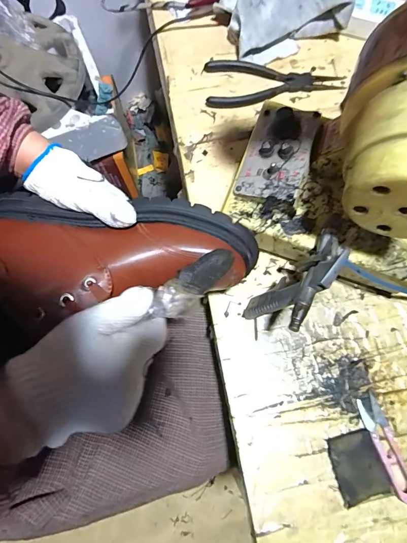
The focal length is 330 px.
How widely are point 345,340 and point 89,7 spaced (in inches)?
33.42

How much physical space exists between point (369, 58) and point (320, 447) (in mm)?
357

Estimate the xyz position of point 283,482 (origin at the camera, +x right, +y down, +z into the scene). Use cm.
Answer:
(8.1, 21.3, 32.8)

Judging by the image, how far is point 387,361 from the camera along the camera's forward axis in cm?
36.3

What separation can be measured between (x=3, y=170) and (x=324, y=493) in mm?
471

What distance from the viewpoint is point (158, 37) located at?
485mm

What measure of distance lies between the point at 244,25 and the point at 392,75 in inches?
11.93

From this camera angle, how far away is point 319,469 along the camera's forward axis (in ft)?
1.090

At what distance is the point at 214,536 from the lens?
0.754 m

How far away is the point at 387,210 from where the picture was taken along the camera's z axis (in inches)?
9.67

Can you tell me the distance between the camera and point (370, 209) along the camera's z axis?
0.823 ft

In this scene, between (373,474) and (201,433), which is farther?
(201,433)

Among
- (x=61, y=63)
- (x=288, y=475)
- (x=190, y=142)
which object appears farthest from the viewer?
(x=61, y=63)

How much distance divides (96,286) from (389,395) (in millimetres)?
326

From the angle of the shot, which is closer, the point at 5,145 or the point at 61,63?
the point at 5,145

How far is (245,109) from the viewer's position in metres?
0.452

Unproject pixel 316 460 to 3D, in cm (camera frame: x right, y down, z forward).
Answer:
(11.6, 19.4, 33.4)

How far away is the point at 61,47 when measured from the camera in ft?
2.133

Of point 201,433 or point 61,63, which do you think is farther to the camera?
point 61,63

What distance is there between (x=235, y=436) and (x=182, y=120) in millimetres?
398

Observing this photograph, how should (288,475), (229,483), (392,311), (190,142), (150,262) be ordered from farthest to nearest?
(229,483) > (190,142) > (392,311) > (288,475) > (150,262)

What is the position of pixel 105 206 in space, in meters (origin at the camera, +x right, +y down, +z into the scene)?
(-0.092, -0.061, 0.306)

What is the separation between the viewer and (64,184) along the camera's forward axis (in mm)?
320
